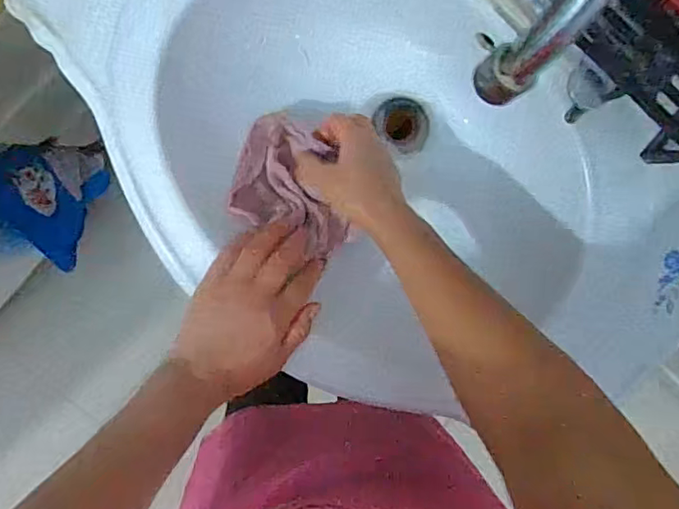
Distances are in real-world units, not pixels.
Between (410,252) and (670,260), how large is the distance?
0.747ft

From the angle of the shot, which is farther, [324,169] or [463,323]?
[324,169]

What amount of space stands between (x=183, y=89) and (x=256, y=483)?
0.319 m

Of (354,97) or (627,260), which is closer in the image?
(627,260)

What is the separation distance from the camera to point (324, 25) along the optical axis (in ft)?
1.582

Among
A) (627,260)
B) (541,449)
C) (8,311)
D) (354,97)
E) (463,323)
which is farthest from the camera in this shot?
(8,311)

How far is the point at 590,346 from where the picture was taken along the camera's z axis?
498 millimetres

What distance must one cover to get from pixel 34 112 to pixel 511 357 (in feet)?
2.919

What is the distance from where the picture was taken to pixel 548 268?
0.506 metres

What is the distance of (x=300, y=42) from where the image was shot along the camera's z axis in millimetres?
486

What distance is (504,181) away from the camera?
0.527m

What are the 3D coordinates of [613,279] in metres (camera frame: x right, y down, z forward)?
(0.242, 0.021, 0.478)

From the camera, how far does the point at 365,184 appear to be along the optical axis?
46.9cm

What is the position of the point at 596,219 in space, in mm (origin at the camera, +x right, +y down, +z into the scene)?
(222, -31, 465)

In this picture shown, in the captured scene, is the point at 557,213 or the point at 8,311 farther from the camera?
the point at 8,311

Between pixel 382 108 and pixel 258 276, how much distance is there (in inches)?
9.45

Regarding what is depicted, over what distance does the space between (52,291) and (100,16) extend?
800 millimetres

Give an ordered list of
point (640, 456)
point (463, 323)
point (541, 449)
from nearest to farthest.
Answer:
point (640, 456) → point (541, 449) → point (463, 323)

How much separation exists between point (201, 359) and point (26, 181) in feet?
2.336

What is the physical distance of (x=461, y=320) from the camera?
0.413m

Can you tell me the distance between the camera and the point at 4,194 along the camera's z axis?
953 mm

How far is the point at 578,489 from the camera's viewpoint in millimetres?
331

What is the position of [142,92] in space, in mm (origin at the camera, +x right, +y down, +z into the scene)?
(-156, -131, 442)
